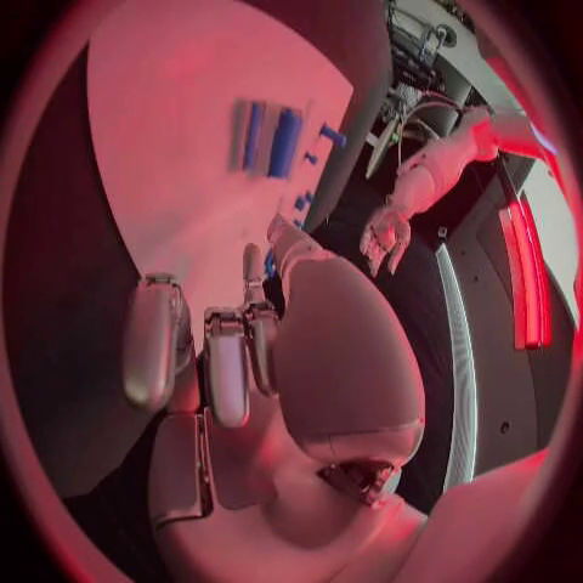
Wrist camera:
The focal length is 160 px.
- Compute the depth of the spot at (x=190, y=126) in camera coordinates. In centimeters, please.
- 8.1 cm.
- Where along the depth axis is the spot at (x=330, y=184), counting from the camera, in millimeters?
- Roughly 495 mm.
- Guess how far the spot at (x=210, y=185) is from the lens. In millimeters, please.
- Depth: 130 mm.
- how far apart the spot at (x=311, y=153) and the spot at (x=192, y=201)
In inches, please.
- About 8.5 in.
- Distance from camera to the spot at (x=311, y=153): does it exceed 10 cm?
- yes
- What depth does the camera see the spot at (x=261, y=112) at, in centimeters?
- Somewhere near 10.6 cm.
